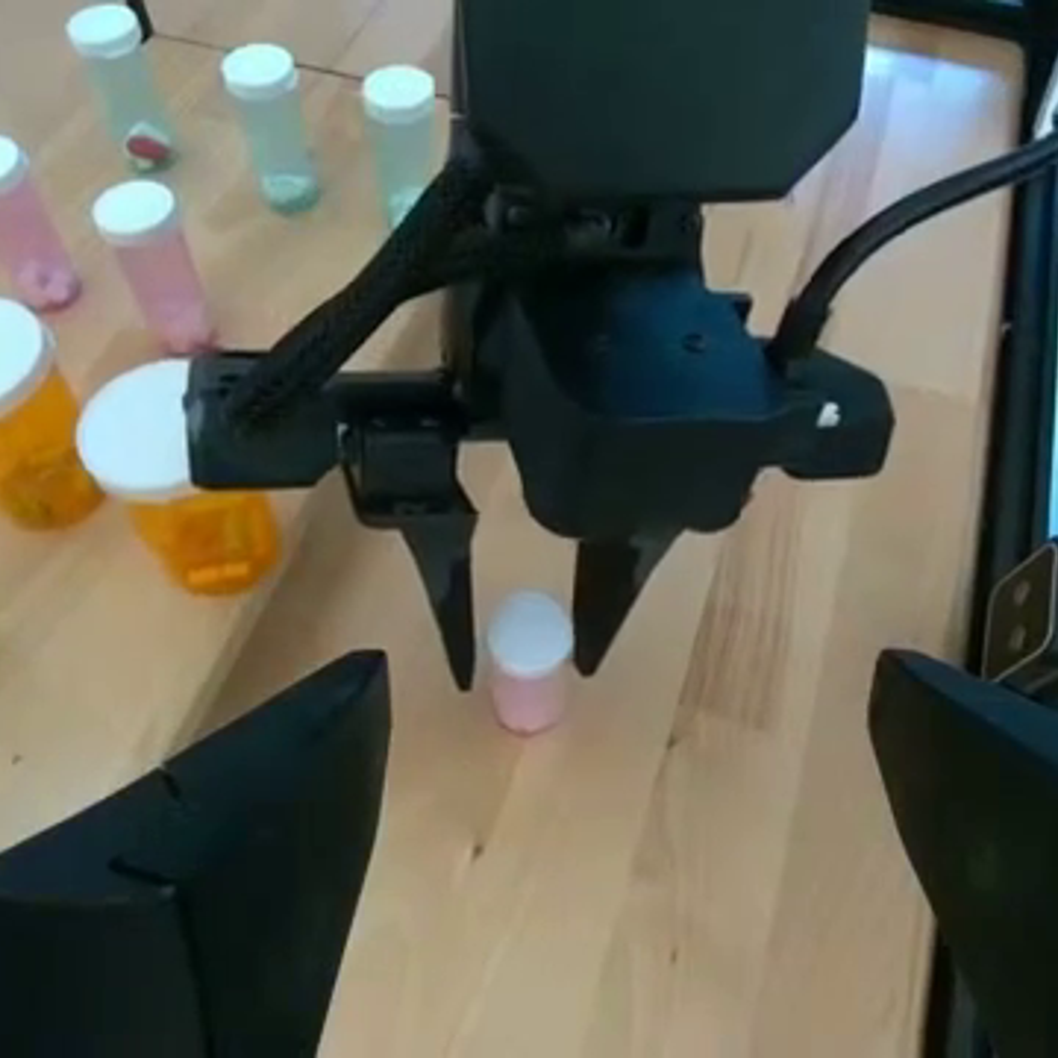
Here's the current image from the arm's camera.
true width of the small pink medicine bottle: 23 millimetres
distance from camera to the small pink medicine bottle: 281 millimetres
